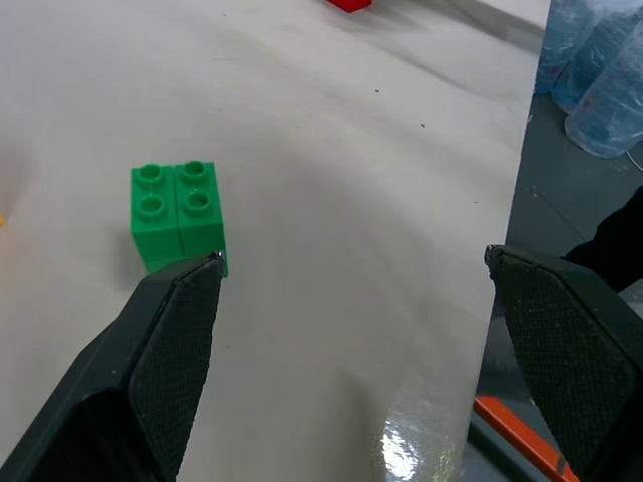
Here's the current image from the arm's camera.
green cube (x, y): column 177, row 214
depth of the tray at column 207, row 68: Not in this picture
